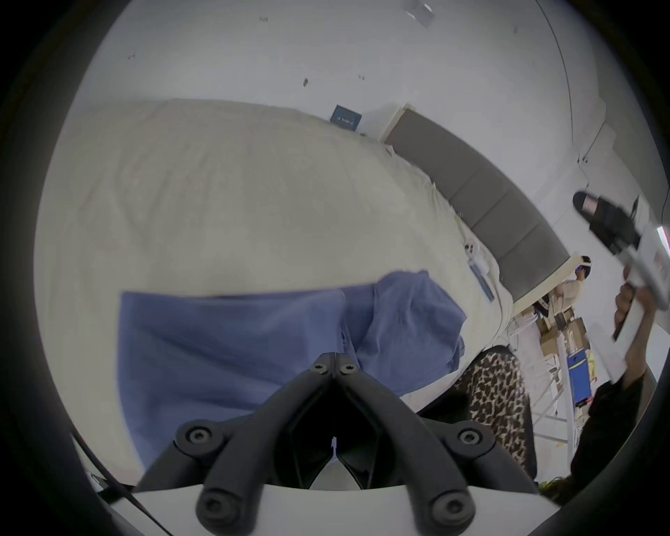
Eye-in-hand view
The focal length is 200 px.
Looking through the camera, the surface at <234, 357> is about 15 cm away.
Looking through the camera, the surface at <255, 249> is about 24 cm away.
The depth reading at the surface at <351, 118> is 97 cm.
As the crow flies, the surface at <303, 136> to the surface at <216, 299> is 58 cm.
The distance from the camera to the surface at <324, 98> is 82 cm.
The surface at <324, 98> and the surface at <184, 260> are 113 cm apart.
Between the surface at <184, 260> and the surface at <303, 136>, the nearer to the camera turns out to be the surface at <184, 260>.
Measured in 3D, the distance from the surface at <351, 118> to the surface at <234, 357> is 129 cm.
